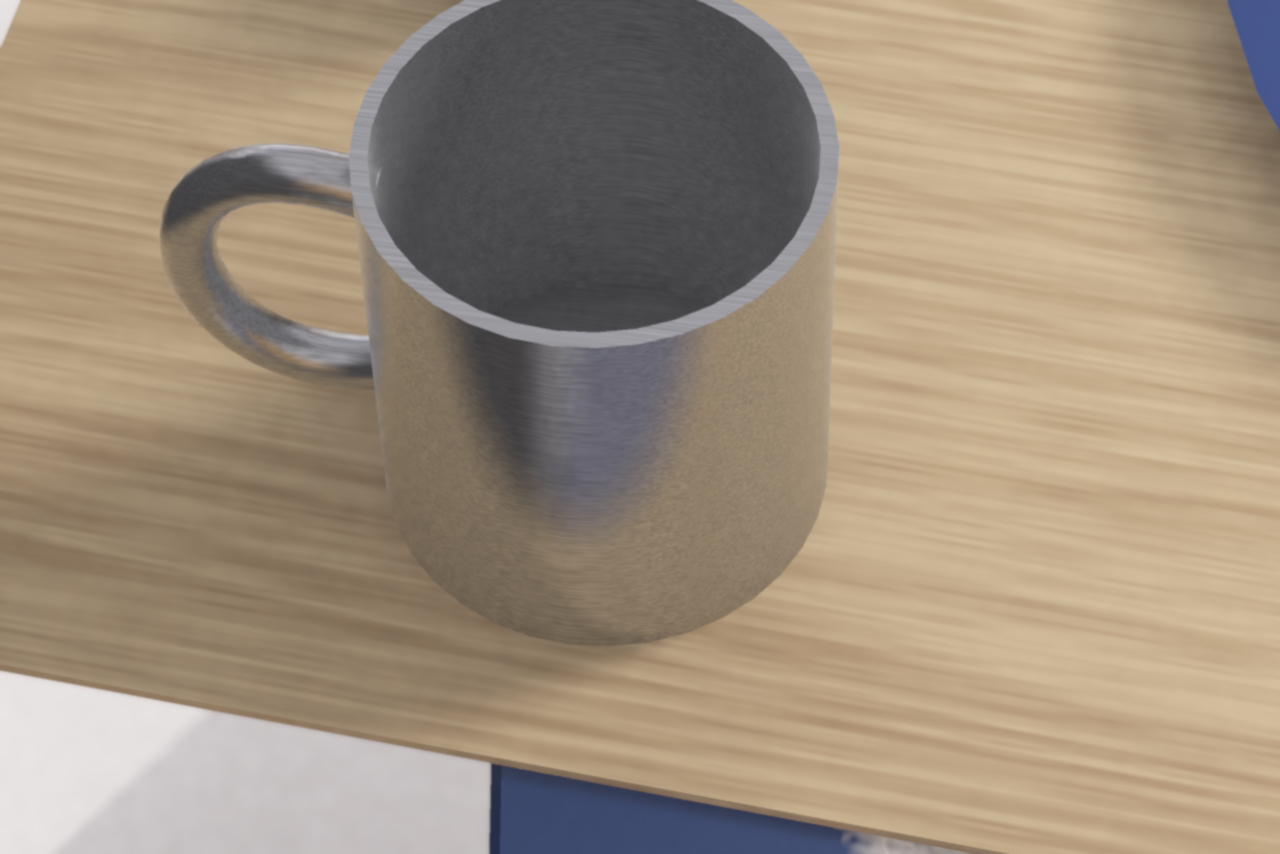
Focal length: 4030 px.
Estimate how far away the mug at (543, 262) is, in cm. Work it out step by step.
Real size ≈ 11.6 cm
Endpoints: (406, 40), (752, 599)
Size in pixels = √((752 - 406)² + (599 - 40)²) = 657 px
Distance from the camera = focal length × real size / size in pixels = 4030 × 11.6 / 657 = 71.2 cm
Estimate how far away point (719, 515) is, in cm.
67.4
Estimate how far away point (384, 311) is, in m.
0.652
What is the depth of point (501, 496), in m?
0.667
